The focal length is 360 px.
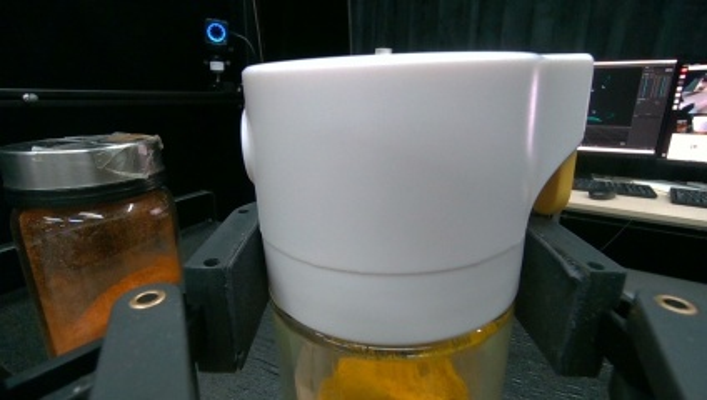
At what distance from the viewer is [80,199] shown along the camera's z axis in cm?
12.5

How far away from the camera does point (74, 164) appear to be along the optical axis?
12.2cm

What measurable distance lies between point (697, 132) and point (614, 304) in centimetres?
171.1

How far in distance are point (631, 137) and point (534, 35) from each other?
48.82 inches

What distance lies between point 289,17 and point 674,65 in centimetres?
141.5

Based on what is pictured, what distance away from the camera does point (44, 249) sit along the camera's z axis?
128 mm

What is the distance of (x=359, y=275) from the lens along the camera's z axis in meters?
0.063

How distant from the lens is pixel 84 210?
12.7cm

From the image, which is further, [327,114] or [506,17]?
[506,17]

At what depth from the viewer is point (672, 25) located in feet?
6.462

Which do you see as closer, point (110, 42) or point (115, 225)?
point (115, 225)

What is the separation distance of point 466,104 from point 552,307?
0.154 ft

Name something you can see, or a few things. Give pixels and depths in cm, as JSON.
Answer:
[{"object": "white-capped jar", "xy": [392, 207], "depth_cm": 5.8}, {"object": "orange jar", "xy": [87, 242], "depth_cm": 13.0}]

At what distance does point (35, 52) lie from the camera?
753mm

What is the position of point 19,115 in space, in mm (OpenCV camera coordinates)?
(-694, -175, 749)

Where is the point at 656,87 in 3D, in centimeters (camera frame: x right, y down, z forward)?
(114.9, -42.6, 136.3)

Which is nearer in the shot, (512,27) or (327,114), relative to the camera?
(327,114)

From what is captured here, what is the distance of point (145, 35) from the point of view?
3.077 feet
